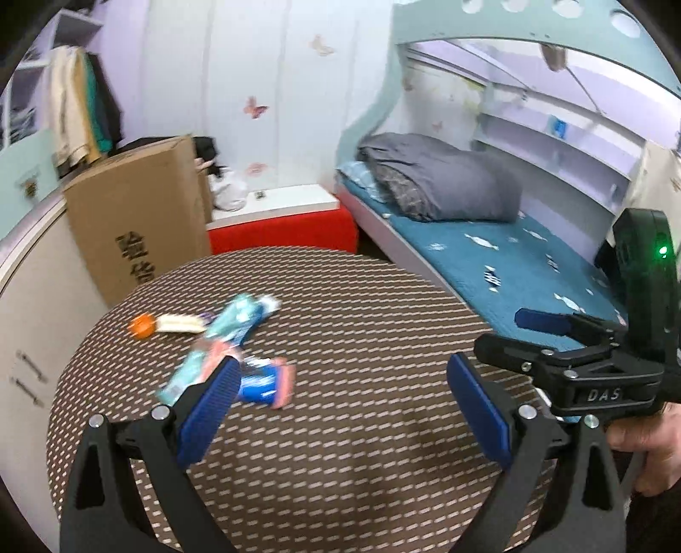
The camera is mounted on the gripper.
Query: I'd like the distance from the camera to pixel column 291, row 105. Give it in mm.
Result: Approximately 1156 mm.
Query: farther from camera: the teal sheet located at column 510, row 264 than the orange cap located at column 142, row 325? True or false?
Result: True
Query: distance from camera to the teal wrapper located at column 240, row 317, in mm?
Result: The camera is 261 mm from the teal wrapper located at column 240, row 317.
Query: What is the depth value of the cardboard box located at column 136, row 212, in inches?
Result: About 23.0 in from the camera.
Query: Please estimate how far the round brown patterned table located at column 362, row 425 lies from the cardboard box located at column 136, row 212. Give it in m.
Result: I get 0.815 m.
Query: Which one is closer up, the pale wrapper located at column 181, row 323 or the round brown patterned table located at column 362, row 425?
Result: The round brown patterned table is in front.
